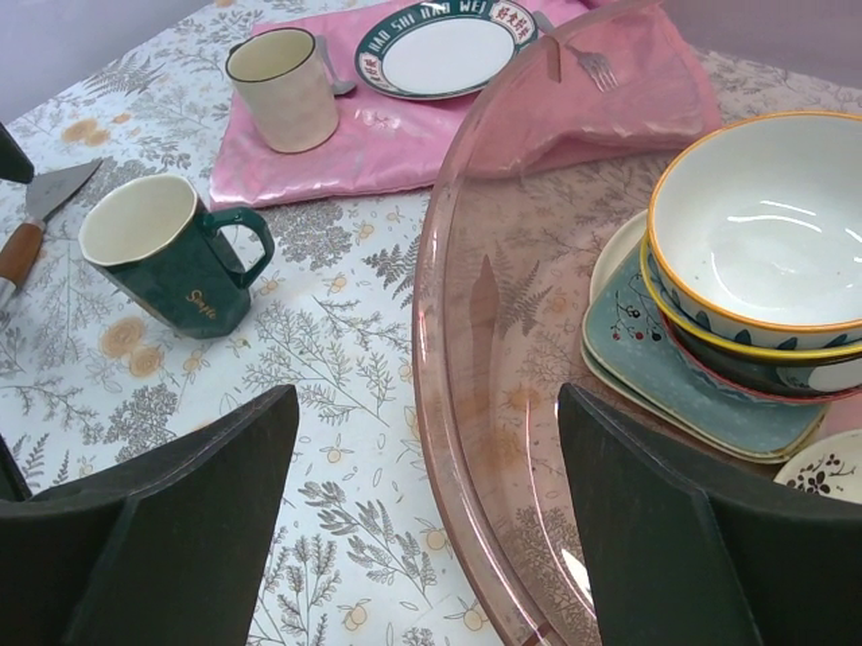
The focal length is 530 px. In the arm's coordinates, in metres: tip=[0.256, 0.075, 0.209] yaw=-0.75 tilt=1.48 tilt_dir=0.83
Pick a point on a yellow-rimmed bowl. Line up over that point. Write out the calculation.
Yellow-rimmed bowl: at (756, 216)
Going straight down, the gripper lands at: (444, 446)
Offset right in the image ≈ 0.141 m
Offset up in the image ≈ 0.108 m
Image right, in the arm's axes = (cos(yaw), sin(yaw)) = (cos(-0.75), sin(-0.75)) = (0.732, -0.682)
Image up, in the arm's axes = (-sin(yaw), cos(yaw)) = (0.682, 0.732)
Move = offset right · image right + offset up · image up = 0.141 · (0.732, -0.682) + 0.108 · (0.682, 0.732) = (0.177, -0.017) m
New position = tip + move = (0.256, 0.075) + (0.177, -0.017) = (0.433, 0.058) m
Distance to move = √(0.177² + (-0.017)²) = 0.178 m
Already lined up (within 0.02 m)? 0.178 ≥ 0.02, so no
